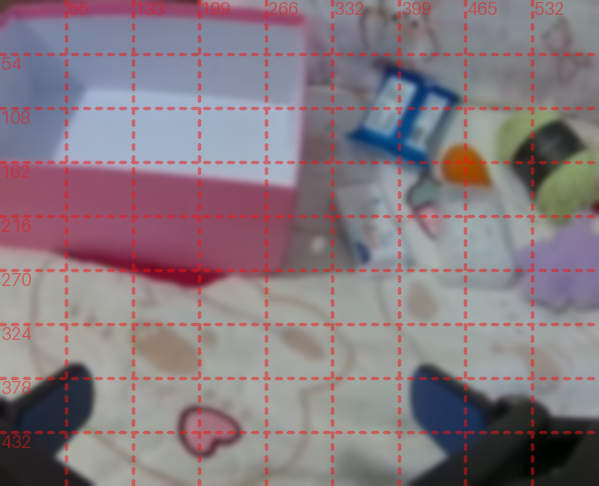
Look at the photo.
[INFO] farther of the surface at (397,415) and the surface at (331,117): the surface at (331,117)
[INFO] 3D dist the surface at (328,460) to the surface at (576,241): 29.7 centimeters
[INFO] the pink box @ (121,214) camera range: 30.7 centimeters
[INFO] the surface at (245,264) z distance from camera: 35.7 centimeters
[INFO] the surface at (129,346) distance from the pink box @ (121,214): 9.2 centimeters
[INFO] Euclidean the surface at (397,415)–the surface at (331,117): 30.0 centimeters
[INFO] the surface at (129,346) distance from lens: 32.5 centimeters
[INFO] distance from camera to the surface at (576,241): 41.3 centimeters
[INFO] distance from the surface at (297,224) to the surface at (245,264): 7.8 centimeters
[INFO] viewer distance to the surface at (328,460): 30.2 centimeters
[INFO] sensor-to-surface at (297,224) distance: 41.9 centimeters
